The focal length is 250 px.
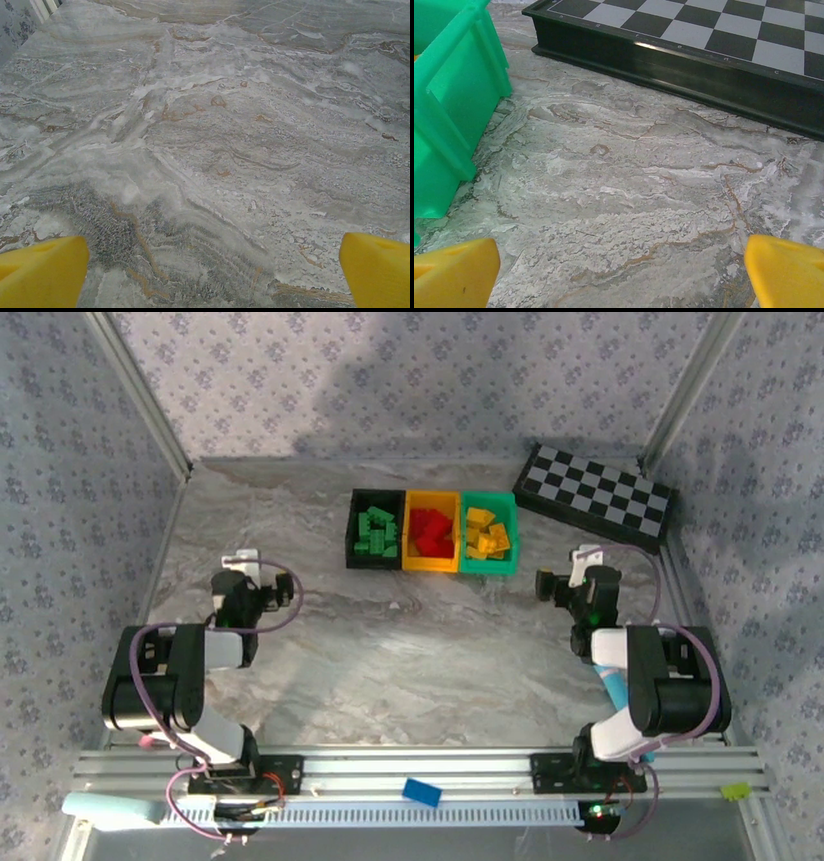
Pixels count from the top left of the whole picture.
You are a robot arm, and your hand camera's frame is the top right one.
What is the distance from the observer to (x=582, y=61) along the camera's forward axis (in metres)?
0.258

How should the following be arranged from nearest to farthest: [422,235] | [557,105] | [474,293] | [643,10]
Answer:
[474,293]
[422,235]
[557,105]
[643,10]

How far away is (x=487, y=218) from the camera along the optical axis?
16.3 centimetres

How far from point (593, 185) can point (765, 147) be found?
142 millimetres

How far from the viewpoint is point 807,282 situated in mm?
65

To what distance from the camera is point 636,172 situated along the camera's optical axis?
0.186m

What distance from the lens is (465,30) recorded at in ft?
0.521

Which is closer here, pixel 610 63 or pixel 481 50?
pixel 481 50

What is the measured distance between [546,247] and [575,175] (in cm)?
5.3

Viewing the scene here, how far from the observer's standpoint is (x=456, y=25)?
0.158 metres

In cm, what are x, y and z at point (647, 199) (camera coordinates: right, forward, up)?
(1.9, 17.3, -3.1)

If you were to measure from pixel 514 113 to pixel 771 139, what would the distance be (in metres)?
0.223

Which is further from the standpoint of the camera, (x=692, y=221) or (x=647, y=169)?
(x=647, y=169)

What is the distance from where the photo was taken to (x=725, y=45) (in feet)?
0.712

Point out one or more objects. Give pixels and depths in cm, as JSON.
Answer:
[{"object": "green bin", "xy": [449, 96], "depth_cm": 15.2}]

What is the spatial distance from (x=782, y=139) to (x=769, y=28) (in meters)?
0.114

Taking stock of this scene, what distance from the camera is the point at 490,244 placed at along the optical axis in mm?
89

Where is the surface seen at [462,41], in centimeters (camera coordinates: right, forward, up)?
(-10.1, 16.0, 7.3)
